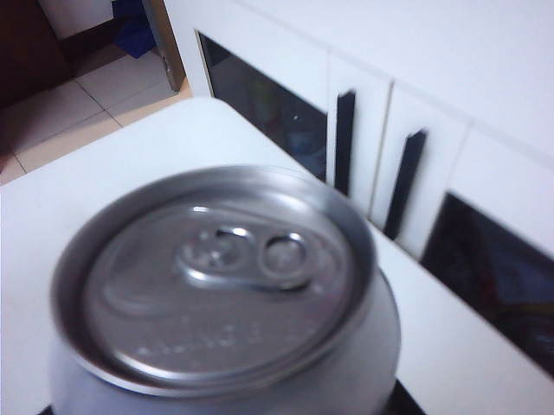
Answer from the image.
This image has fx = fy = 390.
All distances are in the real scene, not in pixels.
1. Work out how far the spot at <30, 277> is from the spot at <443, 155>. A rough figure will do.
15 inches
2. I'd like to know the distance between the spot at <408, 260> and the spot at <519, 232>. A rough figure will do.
3 inches
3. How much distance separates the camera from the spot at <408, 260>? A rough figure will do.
14 inches
